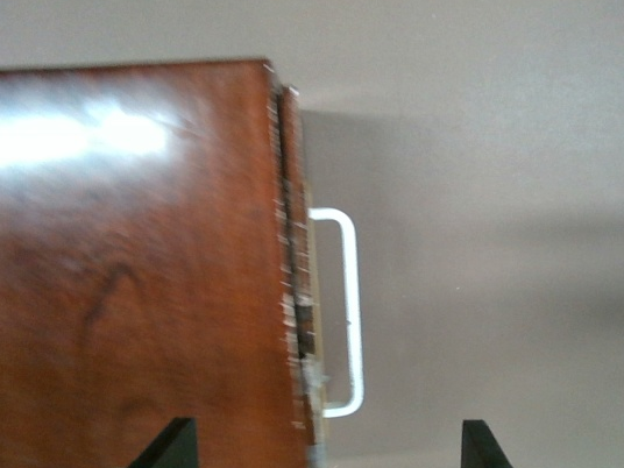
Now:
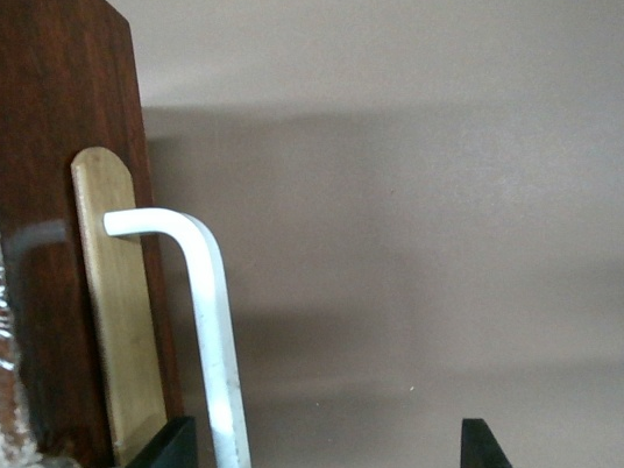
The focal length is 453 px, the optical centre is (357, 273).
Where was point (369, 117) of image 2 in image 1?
[448, 129]
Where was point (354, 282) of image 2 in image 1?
[430, 226]
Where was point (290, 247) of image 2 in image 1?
[395, 204]
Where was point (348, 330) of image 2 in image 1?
[425, 253]
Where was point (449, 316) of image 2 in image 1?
[481, 247]
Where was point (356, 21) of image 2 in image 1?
[445, 70]
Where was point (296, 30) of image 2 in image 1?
[409, 72]
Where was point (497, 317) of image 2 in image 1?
[507, 249]
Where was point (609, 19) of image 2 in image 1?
[583, 87]
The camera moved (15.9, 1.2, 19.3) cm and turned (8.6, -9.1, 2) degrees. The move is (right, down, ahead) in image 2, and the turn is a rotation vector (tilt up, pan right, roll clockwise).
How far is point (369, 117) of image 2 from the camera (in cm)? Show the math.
Match in image 1: (448, 129)
Lens distortion: small
Without the rotation = (448, 129) rotated by (-8.6, 9.1, -2) degrees = (517, 192)
Shift in x = 517 - 369 = 148 px
Pixels from centre = 517 - 357 = 160 px
Depth = (focal length · move right - pixels from centre · move ahead) / shift = (453 · 15.9 - 160 · 19.3) / 148 = (7202.7 - 3088) / 148 = 4114.7 / 148 = 27.8 cm
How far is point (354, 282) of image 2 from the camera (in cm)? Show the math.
Match in image 1: (430, 226)
Lens distortion: small
Without the rotation = (430, 226) rotated by (-8.6, 9.1, -2) degrees = (505, 290)
Shift in x = 505 - 354 = 151 px
Pixels from centre = 505 - 357 = 148 px
Depth = (focal length · move right - pixels from centre · move ahead) / shift = (453 · 15.9 - 148 · 19.3) / 151 = (7202.7 - 2856.4) / 151 = 4346.3 / 151 = 28.8 cm
